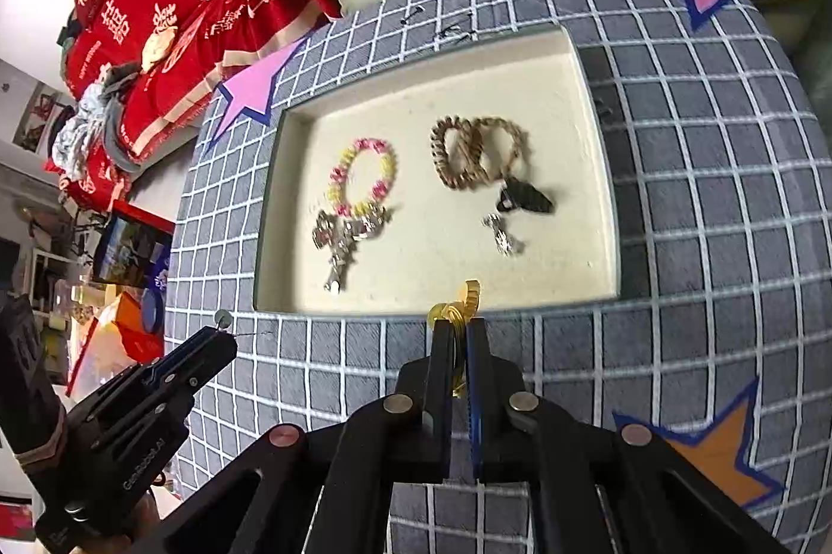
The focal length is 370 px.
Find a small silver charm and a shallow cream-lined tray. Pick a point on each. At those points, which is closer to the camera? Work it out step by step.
Small silver charm: pixel (510, 245), depth ≈ 24.7 cm
Shallow cream-lined tray: pixel (526, 78), depth ≈ 27.6 cm
Comparison: 24.7 < 27.6
Answer: small silver charm
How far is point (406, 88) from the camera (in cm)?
31.7
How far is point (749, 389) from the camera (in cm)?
16.7
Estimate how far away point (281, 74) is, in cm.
41.9
